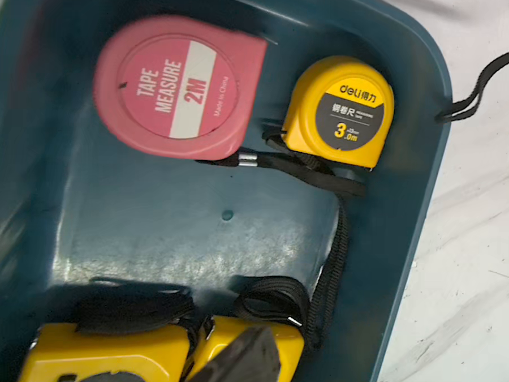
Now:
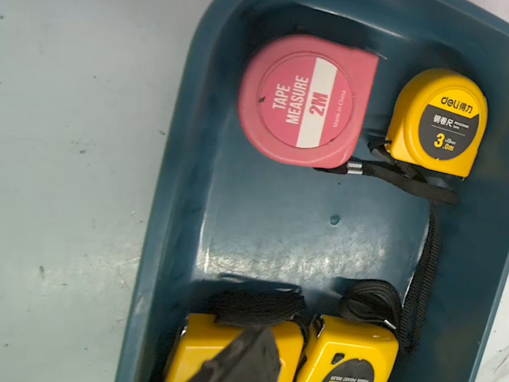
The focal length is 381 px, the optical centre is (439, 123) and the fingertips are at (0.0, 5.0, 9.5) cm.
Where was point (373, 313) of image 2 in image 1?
[275, 311]
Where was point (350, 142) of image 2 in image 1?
[237, 132]
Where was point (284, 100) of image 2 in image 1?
[151, 86]
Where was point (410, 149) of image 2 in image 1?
[308, 139]
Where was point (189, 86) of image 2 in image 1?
out of view
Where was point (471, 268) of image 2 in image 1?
[378, 261]
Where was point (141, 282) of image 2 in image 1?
out of view
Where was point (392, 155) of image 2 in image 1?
[288, 146]
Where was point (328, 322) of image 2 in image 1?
[220, 323]
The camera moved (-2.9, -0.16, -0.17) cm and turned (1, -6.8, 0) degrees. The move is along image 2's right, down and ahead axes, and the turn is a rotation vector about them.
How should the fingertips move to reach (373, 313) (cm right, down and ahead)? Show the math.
Same point in image 1: (275, 311)
Lens distortion: small
Without the rotation = (275, 311) rotated by (-1, 6.8, 0) degrees = (325, 311)
Parallax in x = 325 - 373 = -48 px
Pixels from centre = 325 - 439 = -114 px
Depth = (focal length · move right - pixels from centre · move ahead) / parallax = (381 · (-2.9) - (-114) · (-0.17)) / (-48) = (-1104.9 - 19.38) / (-48) = -1124.28 / (-48) = 23.4 cm
Right of the camera ≈ -4.1 cm
Down from the camera ≈ 10.9 cm
From the fingertips = (right, down, depth) - fingertips = (-4.1, 10.9, 23.4) - (0.0, 5.0, 9.5) = (-4.1, 5.9, 13.9) cm
Between the fingers? no
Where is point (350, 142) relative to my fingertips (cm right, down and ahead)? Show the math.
Same point in image 1: (237, 132)
Lens distortion: small
Without the rotation = (237, 132) rotated by (-1, 6.8, 0) degrees = (292, 138)
Parallax in x = 292 - 350 = -58 px
Pixels from centre = 292 - 439 = -147 px
Depth = (focal length · move right - pixels from centre · move ahead) / parallax = (381 · (-2.9) - (-147) · (-0.17)) / (-58) = (-1104.9 - 24.99) / (-58) = -1129.89 / (-58) = 19.5 cm
Right of the camera = (x - centre x) · depth / focal length = (350 - 439) · 19.5 / 381 = -4.6 cm
Down from the camera = (y - centre y) · depth / focal length = (142 - 123) · 19.5 / 381 = 1.0 cm
From the fingertips = (right, down, depth) - fingertips = (-4.6, 1.0, 19.5) - (0.0, 5.0, 9.5) = (-4.6, -4.0, 10.0) cm
Between the fingers? no
